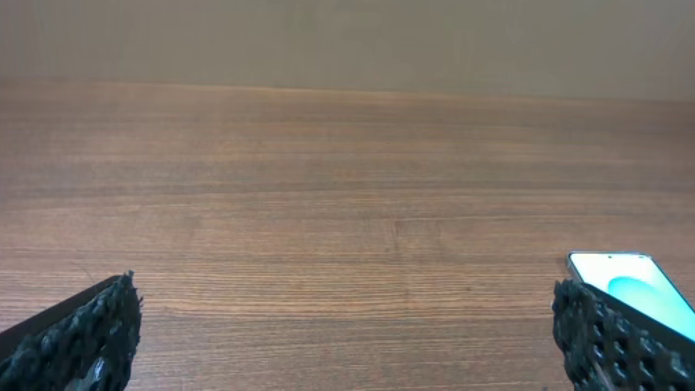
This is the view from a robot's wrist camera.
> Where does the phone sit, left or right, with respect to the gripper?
Right.
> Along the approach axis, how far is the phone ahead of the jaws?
19.3 centimetres.
